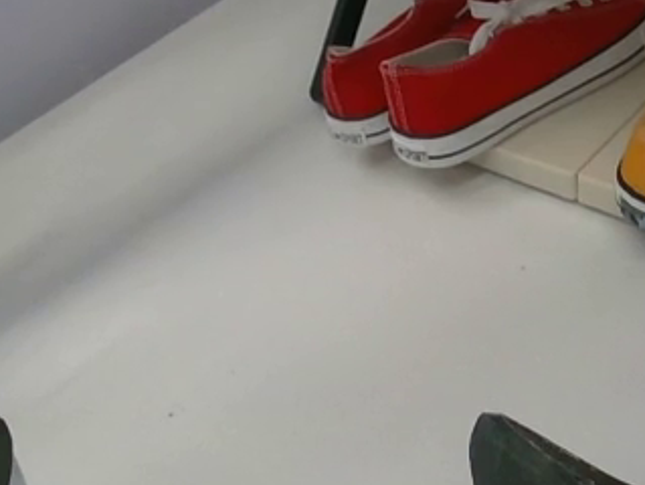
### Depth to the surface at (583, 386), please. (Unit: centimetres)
Around 43.5 cm.

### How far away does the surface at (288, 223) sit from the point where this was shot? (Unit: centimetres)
Around 60.1 cm.

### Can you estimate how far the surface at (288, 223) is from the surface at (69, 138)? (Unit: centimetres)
Around 31.0 cm.

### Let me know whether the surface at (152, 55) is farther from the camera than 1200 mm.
No.

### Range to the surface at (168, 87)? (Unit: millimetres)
Around 801 mm.

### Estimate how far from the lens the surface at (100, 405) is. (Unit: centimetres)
Around 52.7 cm.

